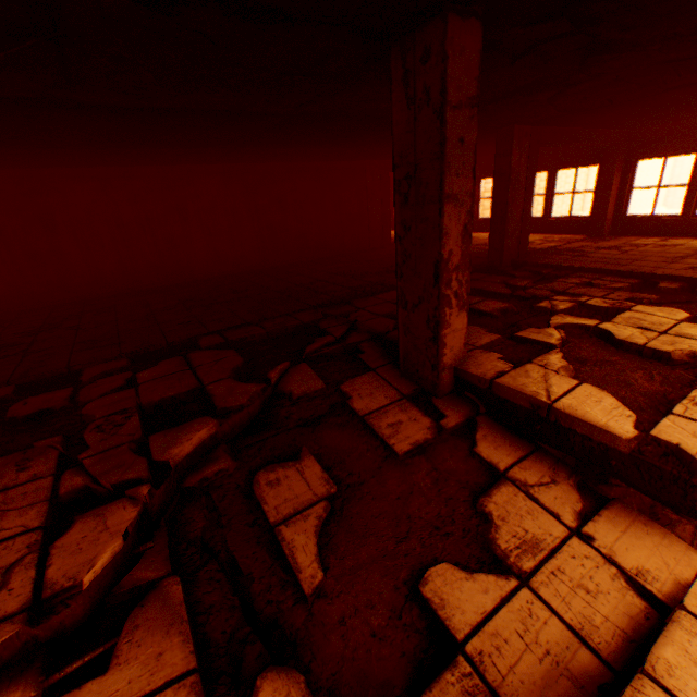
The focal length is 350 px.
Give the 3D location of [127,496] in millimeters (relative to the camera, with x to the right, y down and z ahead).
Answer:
(-1456, 974, 2301)

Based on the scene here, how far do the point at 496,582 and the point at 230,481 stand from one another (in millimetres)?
1926

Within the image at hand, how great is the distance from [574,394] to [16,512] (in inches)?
158

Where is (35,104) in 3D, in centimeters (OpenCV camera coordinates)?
(-309, -241, 344)

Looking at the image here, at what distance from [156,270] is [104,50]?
21.8 ft

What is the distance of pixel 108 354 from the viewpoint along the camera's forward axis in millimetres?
4492

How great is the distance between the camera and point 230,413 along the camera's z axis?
3133mm

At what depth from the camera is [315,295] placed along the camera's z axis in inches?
255

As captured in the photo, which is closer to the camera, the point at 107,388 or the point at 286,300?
the point at 107,388

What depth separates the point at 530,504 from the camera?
249 centimetres

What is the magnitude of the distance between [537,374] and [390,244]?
9836mm

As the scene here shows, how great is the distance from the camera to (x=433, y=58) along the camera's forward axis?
2.49 metres

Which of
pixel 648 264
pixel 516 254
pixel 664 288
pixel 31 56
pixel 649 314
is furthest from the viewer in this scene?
pixel 516 254

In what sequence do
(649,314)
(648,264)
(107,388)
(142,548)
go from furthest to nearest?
(648,264)
(649,314)
(107,388)
(142,548)

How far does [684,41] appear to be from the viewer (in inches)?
102

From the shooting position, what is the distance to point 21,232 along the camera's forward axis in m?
7.08

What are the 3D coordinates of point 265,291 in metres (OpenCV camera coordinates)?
(-1.71, -1.18, 7.17)

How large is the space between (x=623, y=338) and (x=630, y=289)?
2920mm

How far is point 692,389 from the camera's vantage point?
2.74 m

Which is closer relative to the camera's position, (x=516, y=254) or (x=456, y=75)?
(x=456, y=75)

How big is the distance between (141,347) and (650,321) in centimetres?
631

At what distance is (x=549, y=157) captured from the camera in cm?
1106

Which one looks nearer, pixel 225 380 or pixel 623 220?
pixel 225 380
